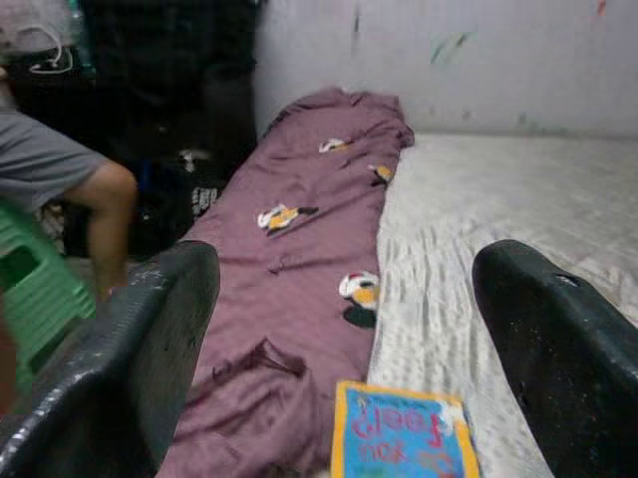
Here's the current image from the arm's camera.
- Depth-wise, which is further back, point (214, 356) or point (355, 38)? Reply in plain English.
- My answer is point (355, 38).
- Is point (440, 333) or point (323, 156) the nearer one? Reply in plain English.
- I'd say point (440, 333).
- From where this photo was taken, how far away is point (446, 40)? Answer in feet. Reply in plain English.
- 4.2 feet from the camera.
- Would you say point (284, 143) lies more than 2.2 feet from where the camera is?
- yes
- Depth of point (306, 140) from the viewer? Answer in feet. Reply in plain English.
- Looks like 4.1 feet.
